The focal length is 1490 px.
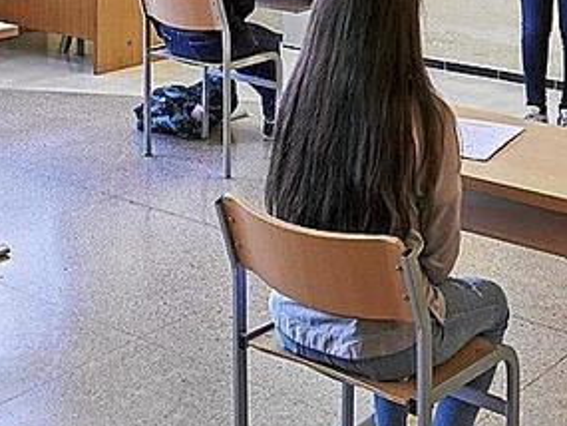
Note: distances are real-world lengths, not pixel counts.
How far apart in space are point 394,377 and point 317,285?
0.26 metres

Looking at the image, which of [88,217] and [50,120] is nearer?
[88,217]

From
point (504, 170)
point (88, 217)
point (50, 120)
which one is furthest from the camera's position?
point (50, 120)

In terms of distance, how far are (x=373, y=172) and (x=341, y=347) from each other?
12.8 inches

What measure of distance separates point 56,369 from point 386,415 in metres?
1.08

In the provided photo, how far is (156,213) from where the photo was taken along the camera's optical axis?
5.03 m

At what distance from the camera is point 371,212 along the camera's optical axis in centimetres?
256

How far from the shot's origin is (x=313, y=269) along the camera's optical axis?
2.48 metres

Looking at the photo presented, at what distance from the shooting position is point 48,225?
16.0ft

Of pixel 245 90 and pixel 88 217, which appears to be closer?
pixel 88 217

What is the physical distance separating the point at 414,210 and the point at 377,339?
9.3 inches

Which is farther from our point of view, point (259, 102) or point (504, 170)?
point (259, 102)

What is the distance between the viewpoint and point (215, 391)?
3.60 meters

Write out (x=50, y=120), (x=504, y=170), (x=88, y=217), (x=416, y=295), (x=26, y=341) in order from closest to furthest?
(x=416, y=295) < (x=504, y=170) < (x=26, y=341) < (x=88, y=217) < (x=50, y=120)

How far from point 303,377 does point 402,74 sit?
1336 mm

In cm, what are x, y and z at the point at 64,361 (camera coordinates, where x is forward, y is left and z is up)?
(378, 56, -38)

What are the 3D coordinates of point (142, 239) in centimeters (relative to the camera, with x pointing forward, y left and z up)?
(475, 45, -9)

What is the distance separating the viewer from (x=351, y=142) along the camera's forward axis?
2.54 metres

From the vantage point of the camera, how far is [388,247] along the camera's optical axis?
2370 mm

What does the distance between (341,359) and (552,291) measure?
182 cm

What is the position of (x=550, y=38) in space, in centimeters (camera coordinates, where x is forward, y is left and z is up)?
(639, -113, 74)

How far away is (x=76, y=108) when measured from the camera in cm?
651

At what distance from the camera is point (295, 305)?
2.76 m
